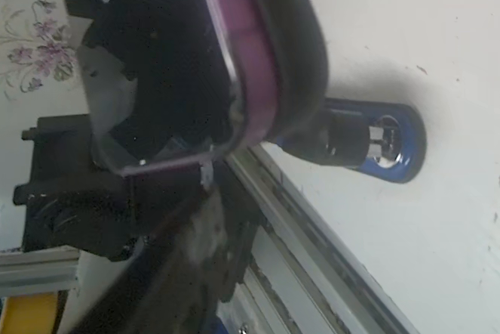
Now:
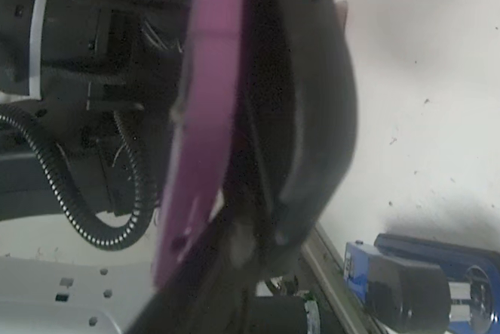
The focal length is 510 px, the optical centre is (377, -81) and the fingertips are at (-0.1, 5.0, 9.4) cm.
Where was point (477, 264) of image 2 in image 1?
[389, 113]
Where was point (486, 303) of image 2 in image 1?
[394, 143]
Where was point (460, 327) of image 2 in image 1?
[371, 162]
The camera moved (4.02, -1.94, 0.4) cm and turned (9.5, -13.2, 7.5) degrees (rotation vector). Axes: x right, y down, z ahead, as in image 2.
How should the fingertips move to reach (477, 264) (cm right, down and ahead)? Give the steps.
In image 1: (389, 113)
Lens distortion: small
With the camera's turn undone = (389, 113) rotated by (-9.5, 13.2, -7.5) degrees = (551, 216)
Shift in x = 551 − 477 = 74 px
Pixels from centre = 551 − 377 = 174 px
Depth = (focal length × move right − pixels from centre × move ahead) ÷ shift = (510 × 4.02 − 174 × 0.4) ÷ 74 = (2050.2 − 69.6) ÷ 74 = 1980.6 ÷ 74 = 26.8 cm
Right of the camera ≈ 5.3 cm
Down from the camera ≈ 17.0 cm
Offset = (right, down, depth) − fingertips = (5.3, 17.0, 26.8) − (-0.1, 5.0, 9.4) = (5.4, 12.0, 17.4) cm
Would closing now pinch that exact spot? no
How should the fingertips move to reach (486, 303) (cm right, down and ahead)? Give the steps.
In image 1: (394, 143)
Lens distortion: small
With the camera's turn undone = (394, 143) rotated by (-9.5, 13.2, -7.5) degrees = (562, 253)
Shift in x = 562 − 486 = 76 px
Pixels from centre = 562 − 377 = 185 px
Depth = (focal length × move right − pixels from centre × move ahead) ÷ shift = (510 × 4.02 − 185 × 0.4) ÷ 76 = (2050.2 − 74) ÷ 76 = 1976.2 ÷ 76 = 26.0 cm
Right of the camera ≈ 5.6 cm
Down from the camera ≈ 18.3 cm
Offset = (right, down, depth) − fingertips = (5.6, 18.3, 26.0) − (-0.1, 5.0, 9.4) = (5.7, 13.3, 16.6) cm
Would closing now pinch that exact spot? no
